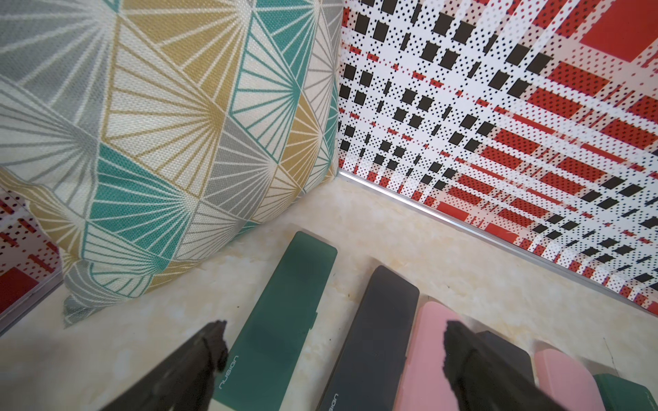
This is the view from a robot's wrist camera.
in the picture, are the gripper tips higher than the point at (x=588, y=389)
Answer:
Yes.
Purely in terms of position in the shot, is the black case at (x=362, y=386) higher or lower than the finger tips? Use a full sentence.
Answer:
In the shot, the black case at (x=362, y=386) appears lower than the finger tips.
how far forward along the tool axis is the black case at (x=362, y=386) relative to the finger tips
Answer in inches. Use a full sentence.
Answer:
Projected onto the approach axis, the distance from the fingertips to the black case at (x=362, y=386) comes to 2.9 in.
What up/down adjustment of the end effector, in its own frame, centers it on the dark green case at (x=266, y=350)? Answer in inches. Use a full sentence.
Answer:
For the arm to point straight at the dark green case at (x=266, y=350), its up/down shift in the gripper's own frame is 6.0 in down.
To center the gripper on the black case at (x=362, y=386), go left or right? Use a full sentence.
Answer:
The side of the gripper that the black case at (x=362, y=386) is on is the right.
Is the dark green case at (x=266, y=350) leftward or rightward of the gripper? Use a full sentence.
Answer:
The side of the gripper that the dark green case at (x=266, y=350) is on is the left.
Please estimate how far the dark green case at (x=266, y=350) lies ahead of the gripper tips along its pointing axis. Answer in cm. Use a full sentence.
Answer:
Along where the gripper points, the separation between its tips and the dark green case at (x=266, y=350) is 9.0 cm.
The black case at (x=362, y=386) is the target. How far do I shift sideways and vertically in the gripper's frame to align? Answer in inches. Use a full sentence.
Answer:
The in-plane displacement from the gripper axis to the black case at (x=362, y=386) amounts to 1.2 in right and 7.3 in down.
